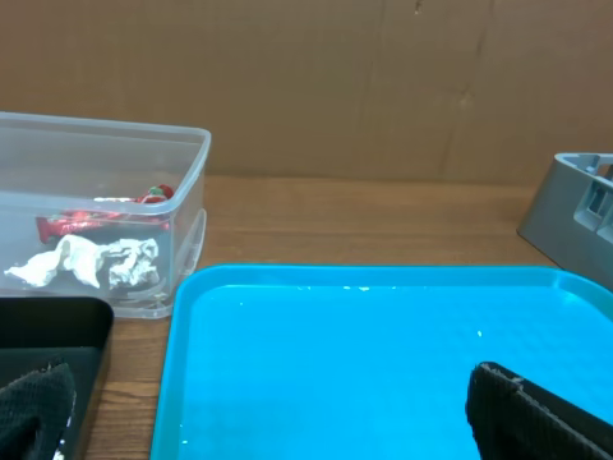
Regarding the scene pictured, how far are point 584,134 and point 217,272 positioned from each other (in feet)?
1.980

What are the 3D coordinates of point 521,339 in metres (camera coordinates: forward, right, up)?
(0.365, 0.182, -0.093)

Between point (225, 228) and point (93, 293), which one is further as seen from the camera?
point (225, 228)

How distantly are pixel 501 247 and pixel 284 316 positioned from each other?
29.5cm

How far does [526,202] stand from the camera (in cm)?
63.4

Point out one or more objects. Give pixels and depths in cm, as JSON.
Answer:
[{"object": "brown cardboard wall", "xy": [374, 77], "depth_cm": 56.2}]

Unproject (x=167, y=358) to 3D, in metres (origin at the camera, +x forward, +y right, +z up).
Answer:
(0.279, -0.096, -0.089)

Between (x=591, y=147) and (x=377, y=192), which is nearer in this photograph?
(x=377, y=192)

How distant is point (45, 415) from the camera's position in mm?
80

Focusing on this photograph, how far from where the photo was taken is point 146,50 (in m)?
0.500

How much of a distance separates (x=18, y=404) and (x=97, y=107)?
54.2 cm

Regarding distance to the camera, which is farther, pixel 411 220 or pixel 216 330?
pixel 411 220

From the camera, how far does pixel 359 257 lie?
0.450 metres

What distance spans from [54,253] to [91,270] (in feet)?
0.102

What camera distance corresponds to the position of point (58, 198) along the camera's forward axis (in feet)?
0.913

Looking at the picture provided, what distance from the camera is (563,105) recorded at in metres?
0.627

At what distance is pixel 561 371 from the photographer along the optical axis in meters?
0.339

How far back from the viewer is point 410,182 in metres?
0.649
